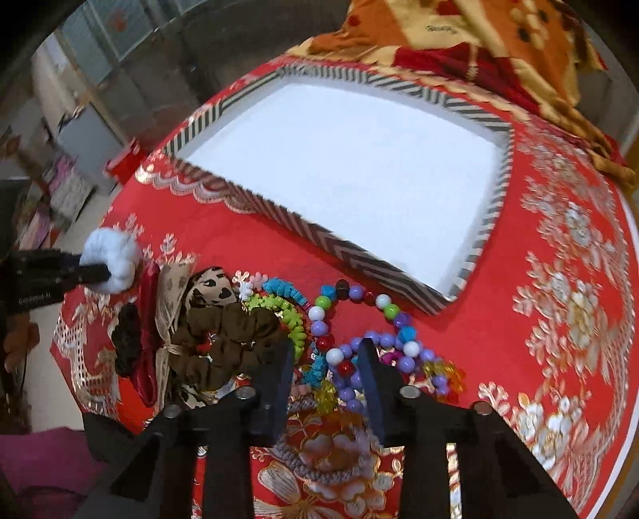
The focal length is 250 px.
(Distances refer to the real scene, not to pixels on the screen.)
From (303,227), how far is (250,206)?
0.065m

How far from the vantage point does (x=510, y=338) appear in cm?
13.1

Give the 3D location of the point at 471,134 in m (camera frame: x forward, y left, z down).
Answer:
(0.199, -0.166, -0.165)

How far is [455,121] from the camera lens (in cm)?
20.4

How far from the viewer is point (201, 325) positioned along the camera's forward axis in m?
0.145

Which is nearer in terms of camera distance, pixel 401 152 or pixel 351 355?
pixel 351 355

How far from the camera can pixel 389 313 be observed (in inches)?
5.61

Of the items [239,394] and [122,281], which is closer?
[239,394]

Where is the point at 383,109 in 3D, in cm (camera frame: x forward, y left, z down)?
(22.8, -7.1, -20.1)

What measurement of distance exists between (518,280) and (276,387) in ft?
0.595

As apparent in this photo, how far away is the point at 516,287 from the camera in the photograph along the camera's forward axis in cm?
14.2

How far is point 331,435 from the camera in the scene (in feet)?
0.420

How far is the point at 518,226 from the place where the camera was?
159 millimetres

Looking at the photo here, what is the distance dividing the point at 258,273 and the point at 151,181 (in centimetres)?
24.2

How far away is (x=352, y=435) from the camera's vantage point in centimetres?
12.6

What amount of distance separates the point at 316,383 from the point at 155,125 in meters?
2.015

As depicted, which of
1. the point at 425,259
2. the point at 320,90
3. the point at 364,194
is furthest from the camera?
the point at 320,90
